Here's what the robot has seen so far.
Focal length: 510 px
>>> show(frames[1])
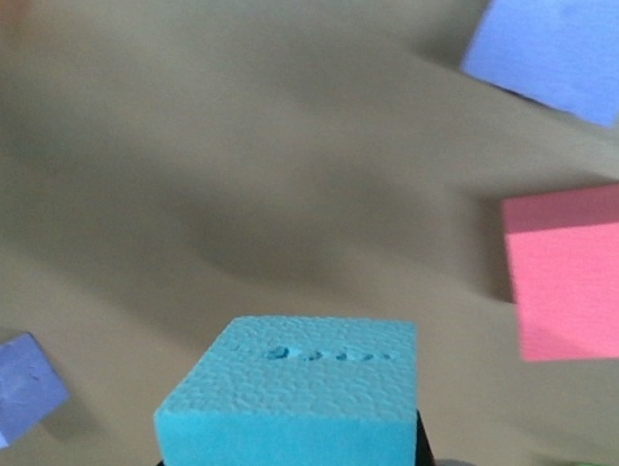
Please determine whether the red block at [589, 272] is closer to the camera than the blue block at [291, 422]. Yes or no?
no
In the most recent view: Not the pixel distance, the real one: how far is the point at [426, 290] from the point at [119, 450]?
approximately 303mm
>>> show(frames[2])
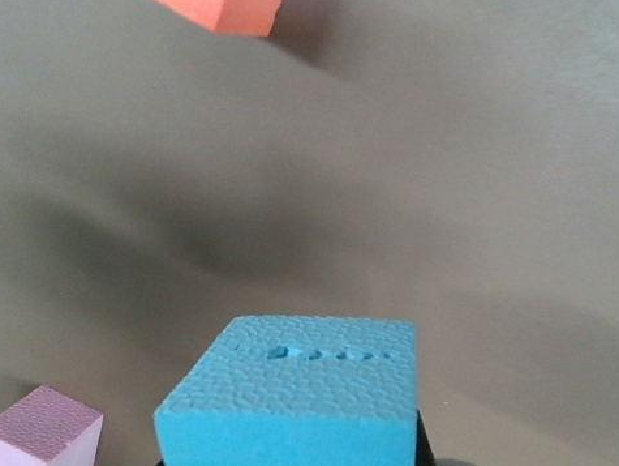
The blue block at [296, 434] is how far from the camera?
approximately 106mm
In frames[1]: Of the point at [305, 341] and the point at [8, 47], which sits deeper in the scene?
the point at [8, 47]
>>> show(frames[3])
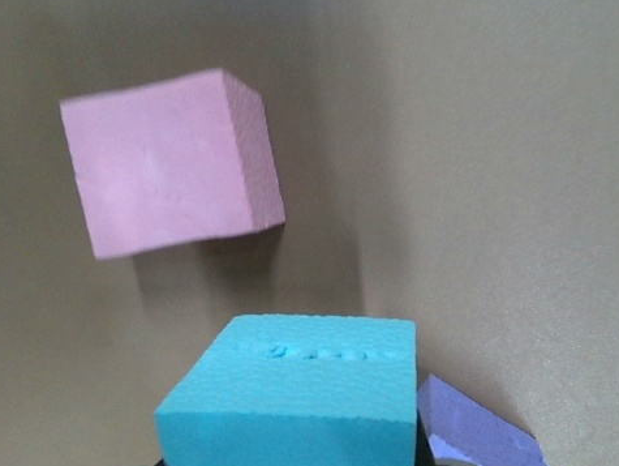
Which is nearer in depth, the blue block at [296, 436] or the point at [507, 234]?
the blue block at [296, 436]
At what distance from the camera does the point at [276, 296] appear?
approximately 247mm
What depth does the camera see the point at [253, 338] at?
approximately 145mm
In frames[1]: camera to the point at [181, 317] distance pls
approximately 351mm
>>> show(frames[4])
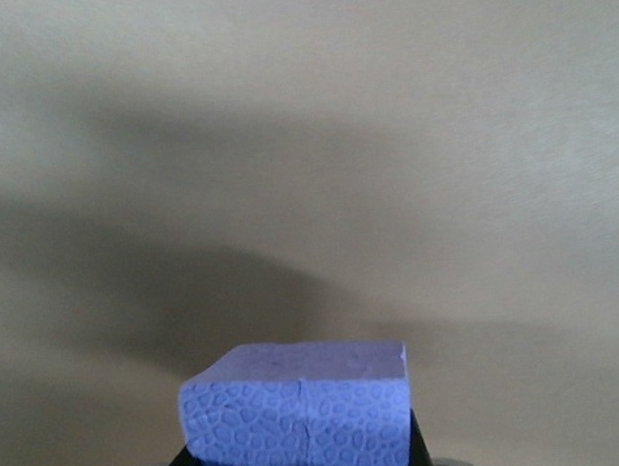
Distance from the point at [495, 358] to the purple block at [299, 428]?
approximately 156mm
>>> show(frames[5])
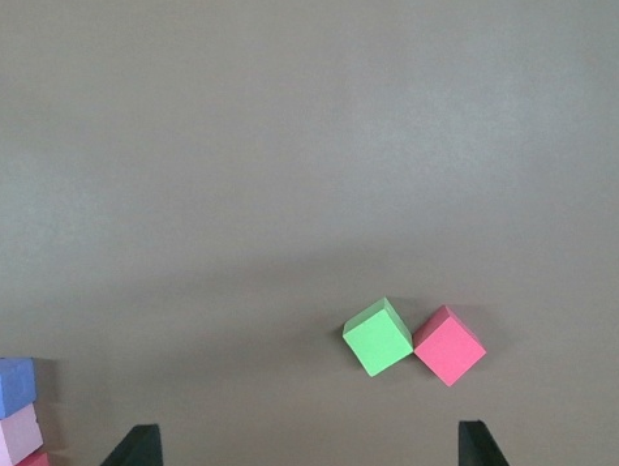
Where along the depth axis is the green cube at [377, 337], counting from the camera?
approximately 571mm
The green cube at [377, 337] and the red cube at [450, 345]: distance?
approximately 84mm
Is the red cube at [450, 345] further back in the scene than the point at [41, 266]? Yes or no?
no
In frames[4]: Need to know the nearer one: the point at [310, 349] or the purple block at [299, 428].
the purple block at [299, 428]
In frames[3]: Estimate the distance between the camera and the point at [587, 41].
approximately 208mm
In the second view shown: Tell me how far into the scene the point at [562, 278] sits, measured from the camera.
approximately 259mm
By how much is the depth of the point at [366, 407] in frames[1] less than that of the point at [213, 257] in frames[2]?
217mm
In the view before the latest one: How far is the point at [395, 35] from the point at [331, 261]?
approximately 109mm
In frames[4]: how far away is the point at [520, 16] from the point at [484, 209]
approximately 85mm
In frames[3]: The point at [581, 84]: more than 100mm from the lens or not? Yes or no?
yes
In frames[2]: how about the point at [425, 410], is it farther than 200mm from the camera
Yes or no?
yes
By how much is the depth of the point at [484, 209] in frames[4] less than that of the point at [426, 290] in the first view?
52mm
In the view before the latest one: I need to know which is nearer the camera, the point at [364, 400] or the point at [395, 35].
the point at [364, 400]
